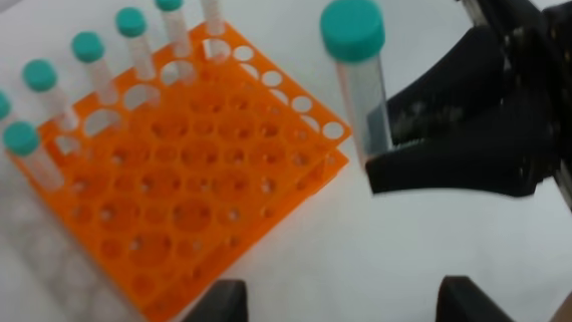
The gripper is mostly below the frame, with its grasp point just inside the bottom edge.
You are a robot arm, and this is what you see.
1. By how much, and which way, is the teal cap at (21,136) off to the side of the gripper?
It comes to 18.5 centimetres to the left.
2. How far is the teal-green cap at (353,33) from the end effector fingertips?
roughly 11.4 centimetres
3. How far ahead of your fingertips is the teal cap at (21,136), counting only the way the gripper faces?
24.6 centimetres or so.
